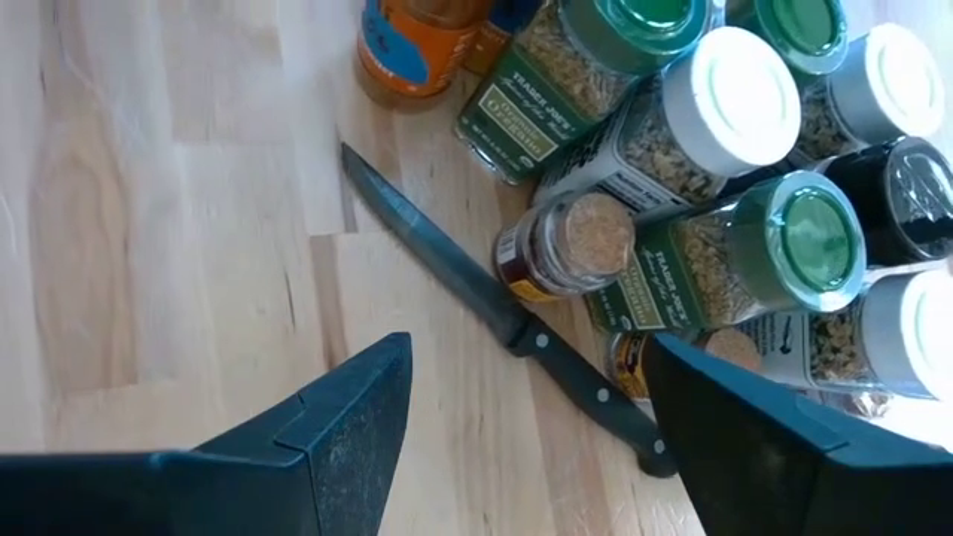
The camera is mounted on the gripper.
Dragging both straight at the camera, does the dark-handled knife @ (527, 337) reach it after the white-capped jar @ (700, 128)?
Answer: yes
Is the sign of range_to(the green-capped jar @ (593, 43)) minus range_to(the dark-handled knife @ (527, 337)) negative or positive?
Answer: negative
If the white-capped jar @ (700, 128) were nudged slightly to the left in the image, would the gap between it and the dark-handled knife @ (527, 337) in the photo shrink?
Answer: yes
Someone faces the lens and wants the green-capped jar @ (593, 43). Starting from the orange jar @ (419, 32), which way should they reach, their right or left?
Answer: left
Would turning the camera left swing it away from or toward the white-capped jar @ (700, 128)?
Answer: away from
